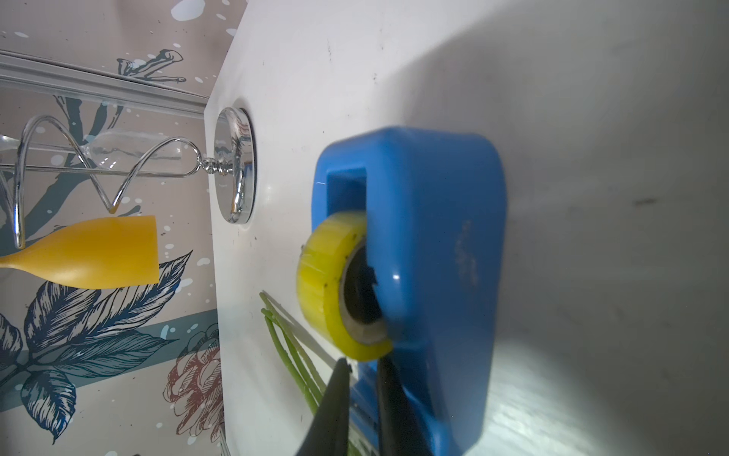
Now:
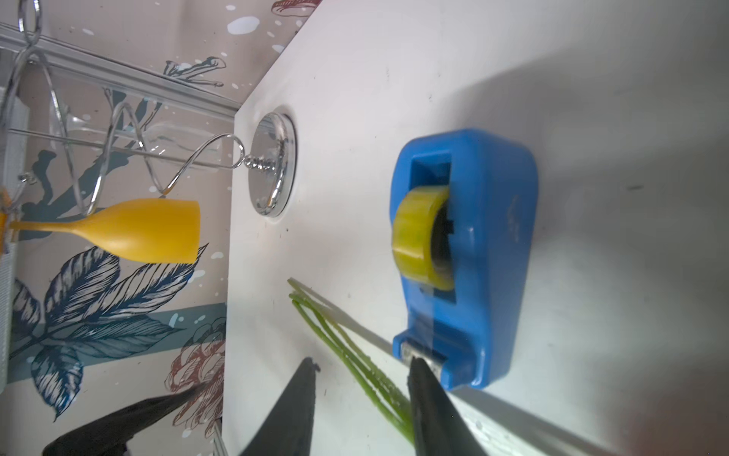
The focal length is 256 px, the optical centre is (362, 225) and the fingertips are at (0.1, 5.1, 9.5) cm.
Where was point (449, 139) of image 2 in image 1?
[365, 146]
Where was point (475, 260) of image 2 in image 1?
[408, 323]
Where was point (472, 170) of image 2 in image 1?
[393, 192]
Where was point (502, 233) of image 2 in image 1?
[448, 278]
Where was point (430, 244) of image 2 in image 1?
[342, 305]
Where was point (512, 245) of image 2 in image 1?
[468, 292]
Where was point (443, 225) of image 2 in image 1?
[363, 272]
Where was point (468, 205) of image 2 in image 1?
[390, 244]
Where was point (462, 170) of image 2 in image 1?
[379, 193]
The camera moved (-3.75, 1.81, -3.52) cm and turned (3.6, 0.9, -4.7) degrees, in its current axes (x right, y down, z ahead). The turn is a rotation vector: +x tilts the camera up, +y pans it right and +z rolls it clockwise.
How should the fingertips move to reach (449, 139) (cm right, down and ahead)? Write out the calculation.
Same point in image 1: (365, 146)
Lens distortion: small
Corrected for the turn = (365, 146) rotated by (-3.6, -0.9, 4.7) degrees = (367, 164)
Disparity in x = 367 - 449 = -82 px
Pixels from centre = 367 - 362 = 5 px
Depth = (focal length * move right - pixels from centre * move ahead) / disparity = (256 * (-3.75) - 5 * (-3.52)) / (-82) = (-960 - (-17.6)) / (-82) = -942.4 / (-82) = 11.5 cm
Right of the camera: about 3.9 cm
Down from the camera: about -3.6 cm
Offset = (right, down, depth) - fingertips = (3.9, -3.6, 11.5) - (0.1, 5.1, 9.5) = (3.8, -8.7, 2.0) cm
Between the fingers? no
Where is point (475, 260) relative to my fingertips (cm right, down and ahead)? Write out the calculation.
Same point in image 1: (408, 323)
Lens distortion: small
Corrected for the turn = (408, 323) rotated by (-3.6, -0.9, 4.7) degrees = (396, 345)
Disparity in y = 345 - 260 = 85 px
Pixels from centre = 345 - 225 = 120 px
Depth = (focal length * move down - pixels from centre * move ahead) / disparity = (256 * 1.81 - 120 * (-3.52)) / 85 = (463.36 - (-422.4)) / 85 = 885.76 / 85 = 10.4 cm
Right of the camera = (x - centre x) * depth / focal length = (475 - 362) * 10.4 / 256 = 4.6 cm
Down from the camera = (y - centre y) * depth / focal length = (260 - 225) * 10.4 / 256 = 1.4 cm
Offset = (right, down, depth) - fingertips = (4.6, 1.4, 10.4) - (0.1, 5.1, 9.5) = (4.5, -3.7, 0.9) cm
Between the fingers? no
